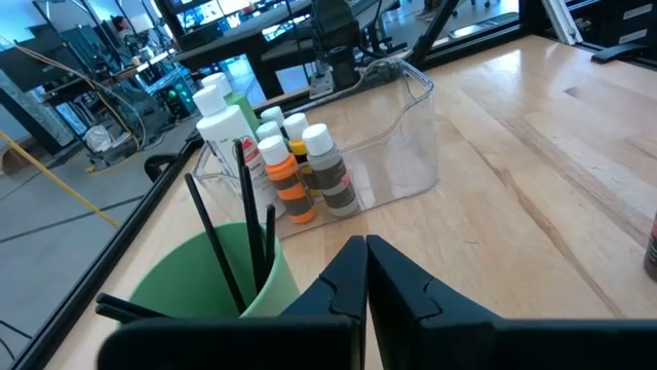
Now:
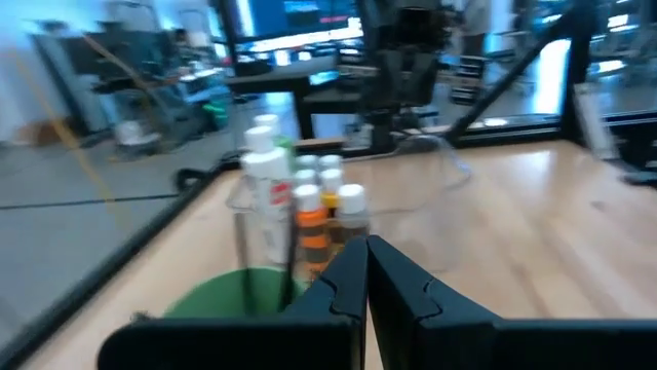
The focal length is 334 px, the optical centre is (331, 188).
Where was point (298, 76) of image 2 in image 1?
[248, 35]
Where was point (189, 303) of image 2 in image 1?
[160, 274]
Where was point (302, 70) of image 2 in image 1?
[251, 27]
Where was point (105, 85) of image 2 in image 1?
[57, 95]
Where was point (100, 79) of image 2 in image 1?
[49, 89]
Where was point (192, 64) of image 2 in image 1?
[143, 51]
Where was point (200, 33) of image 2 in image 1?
[142, 16]
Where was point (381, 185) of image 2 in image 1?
[353, 124]
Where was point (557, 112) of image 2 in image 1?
[519, 7]
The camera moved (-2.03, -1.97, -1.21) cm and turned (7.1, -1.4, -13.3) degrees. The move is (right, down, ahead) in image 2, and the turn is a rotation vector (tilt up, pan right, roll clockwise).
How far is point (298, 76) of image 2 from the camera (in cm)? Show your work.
In image 1: (248, 35)
Lens distortion: small
Without the rotation = (248, 35) rotated by (-7.1, 1.4, 13.3) degrees = (291, 70)
Parallax in x = 291 - 298 = -7 px, too small to triangulate
Depth ≈ 117.1 cm
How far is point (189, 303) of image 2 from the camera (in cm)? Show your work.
In image 1: (160, 274)
Lens distortion: small
Without the rotation = (160, 274) rotated by (-7.1, 1.4, 13.3) degrees = (145, 276)
Parallax in x = 145 - 189 = -44 px
Pixels from centre = 145 - 331 = -186 px
Depth = (focal length * move right - pixels from centre * move ahead) / parallax = (334 * (-2.03) - (-186) * (-1.21)) / (-44) = (-678.02 - 225.06) / (-44) = -903.08 / (-44) = 20.5 cm
